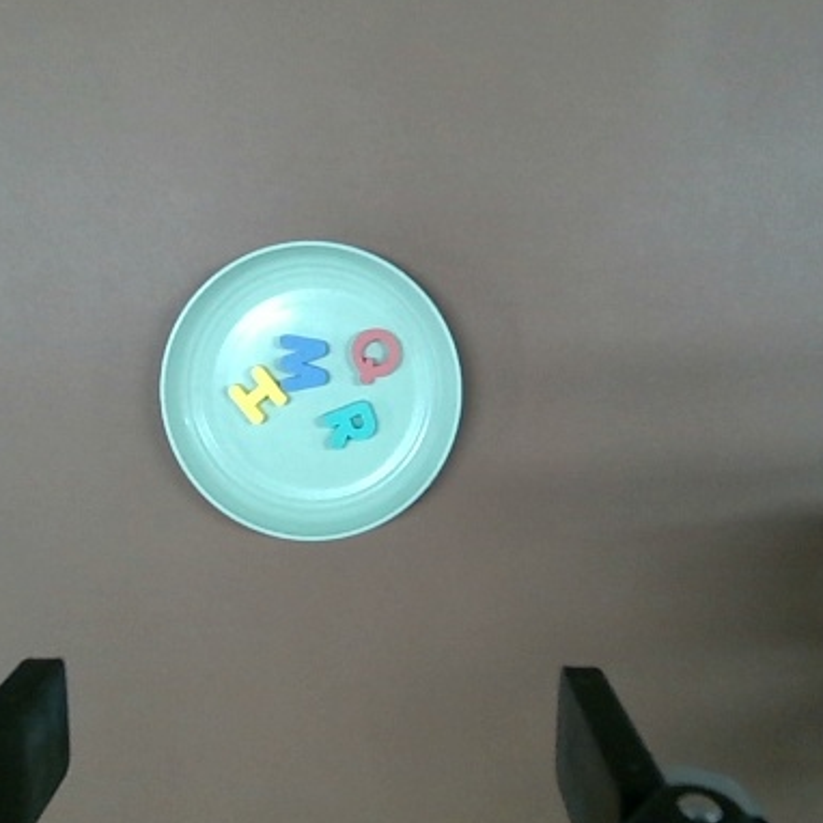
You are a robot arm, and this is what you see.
The distance from the fingertips to the mint green plate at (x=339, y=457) is 411 mm.
